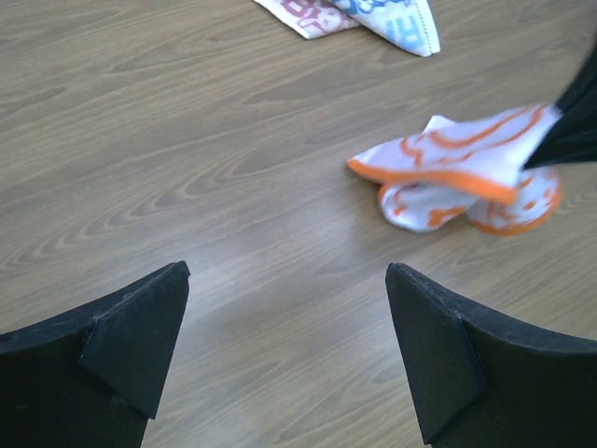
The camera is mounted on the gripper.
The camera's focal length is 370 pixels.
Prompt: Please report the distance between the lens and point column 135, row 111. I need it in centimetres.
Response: 41.4cm.

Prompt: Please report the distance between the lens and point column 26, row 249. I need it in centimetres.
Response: 37.0cm.

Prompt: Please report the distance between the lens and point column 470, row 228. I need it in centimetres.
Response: 45.8cm.

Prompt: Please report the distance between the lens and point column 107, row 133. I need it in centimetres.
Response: 40.4cm.

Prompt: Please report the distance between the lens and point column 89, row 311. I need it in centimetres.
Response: 9.3cm.

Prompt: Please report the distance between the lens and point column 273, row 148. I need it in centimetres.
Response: 43.4cm.

